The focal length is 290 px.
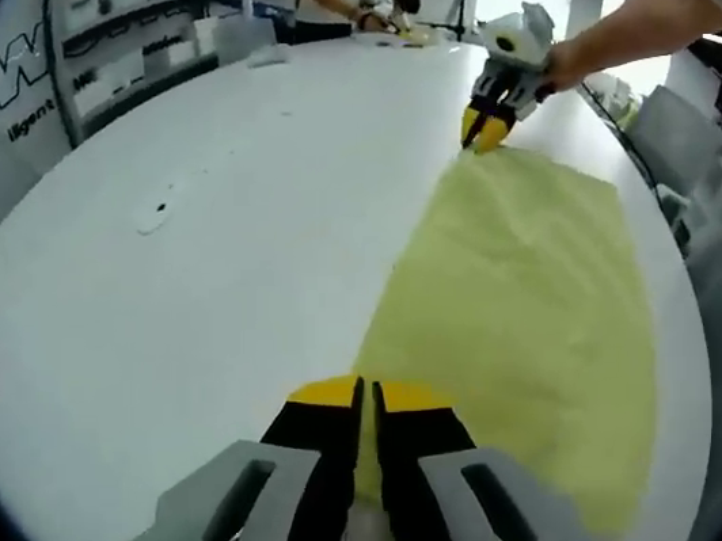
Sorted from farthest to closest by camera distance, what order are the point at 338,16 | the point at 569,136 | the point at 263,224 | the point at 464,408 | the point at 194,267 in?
the point at 338,16, the point at 569,136, the point at 263,224, the point at 194,267, the point at 464,408

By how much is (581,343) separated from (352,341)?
14.9 cm

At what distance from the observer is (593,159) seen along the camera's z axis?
32.5cm

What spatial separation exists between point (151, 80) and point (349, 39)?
1.35m

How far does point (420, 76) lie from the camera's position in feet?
1.71

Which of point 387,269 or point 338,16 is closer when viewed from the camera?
point 387,269

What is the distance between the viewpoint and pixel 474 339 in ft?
0.49

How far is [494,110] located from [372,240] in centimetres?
22.1

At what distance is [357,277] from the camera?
18.2 cm

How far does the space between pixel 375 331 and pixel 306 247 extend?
0.08 meters

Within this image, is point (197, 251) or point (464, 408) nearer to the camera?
point (464, 408)

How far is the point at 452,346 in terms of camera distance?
0.15 m

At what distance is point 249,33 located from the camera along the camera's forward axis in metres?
1.38

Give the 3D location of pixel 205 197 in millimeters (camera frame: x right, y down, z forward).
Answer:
(-146, -66, 235)

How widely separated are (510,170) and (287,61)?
73.0cm

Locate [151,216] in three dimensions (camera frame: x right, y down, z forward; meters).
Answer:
(-0.203, -0.048, 0.220)

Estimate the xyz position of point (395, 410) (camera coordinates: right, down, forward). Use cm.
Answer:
(1.1, 4.5, 8.4)

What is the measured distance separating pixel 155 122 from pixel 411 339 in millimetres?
584

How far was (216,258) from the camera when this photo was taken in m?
0.19

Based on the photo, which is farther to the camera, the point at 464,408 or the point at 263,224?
the point at 263,224

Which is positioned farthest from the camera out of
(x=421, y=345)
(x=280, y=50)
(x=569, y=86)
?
(x=280, y=50)

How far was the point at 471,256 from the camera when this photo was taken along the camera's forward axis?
0.19 meters

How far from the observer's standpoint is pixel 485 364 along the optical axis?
140 mm
